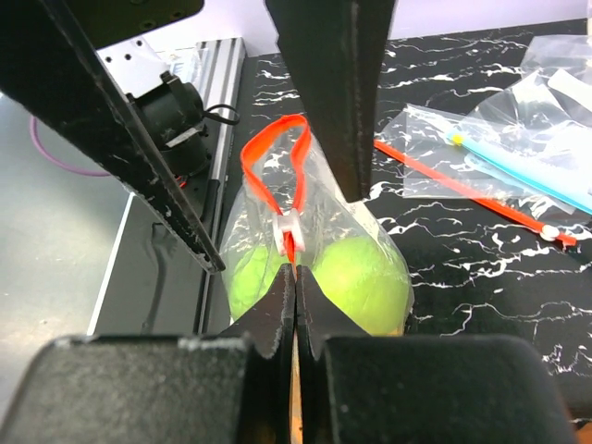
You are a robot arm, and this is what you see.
### What's the z-distance of the point at (496, 194) from the camera (cm)?
43.0

### What's the z-distance of the point at (494, 170) from the camera (cm)?
44.8

### What's the z-distance of the point at (100, 254) from the camera (cm)?
47.0

### What's the z-distance of the point at (2, 313) from the camera (cm)?
44.7

### What's the z-distance of the point at (221, 316) from the camera (cm)?
40.7

